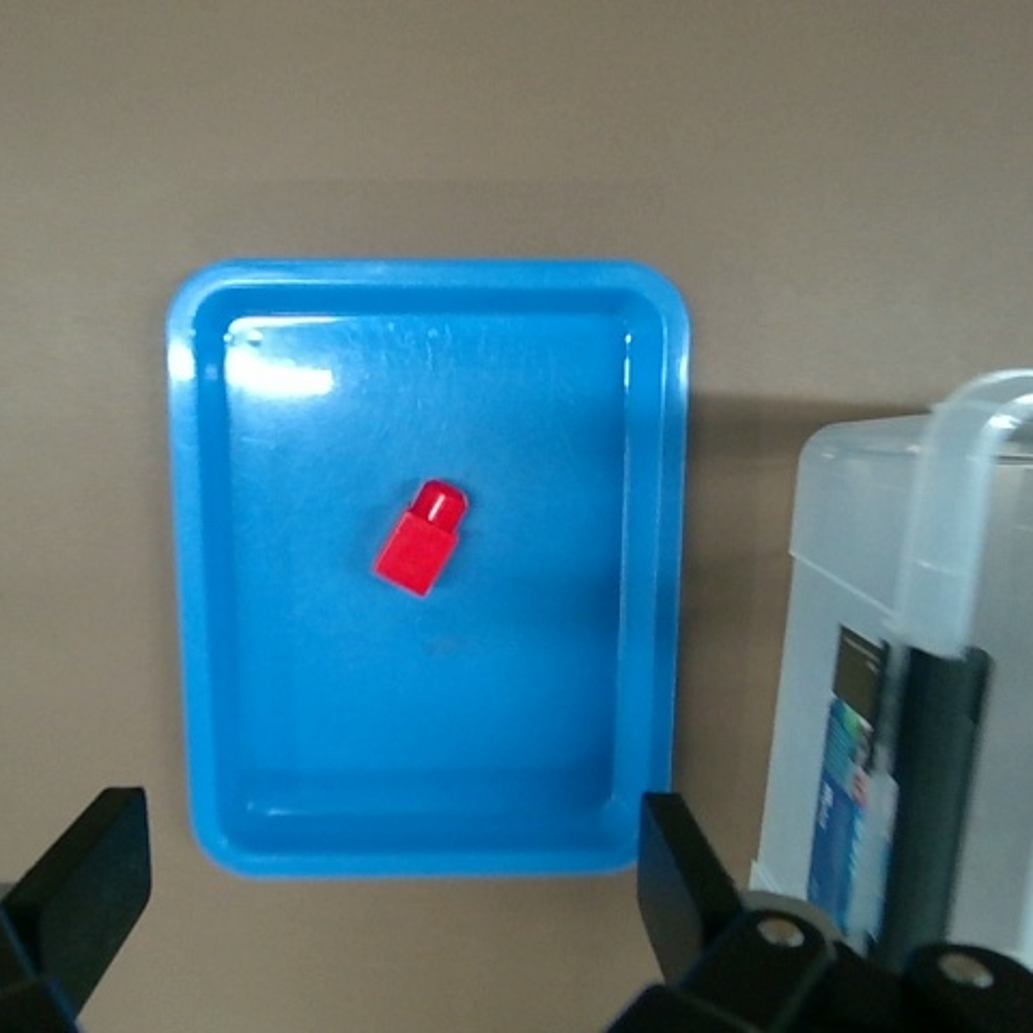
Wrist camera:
Tell me which is smaller in real life, the red block located at (422, 536) or the blue tray located at (207, 648).
A: the blue tray
B: the red block
B
hey, in this photo is the blue tray located at (207, 648) on the left or right side of the red block located at (422, 536)?
A: right
B: left
B
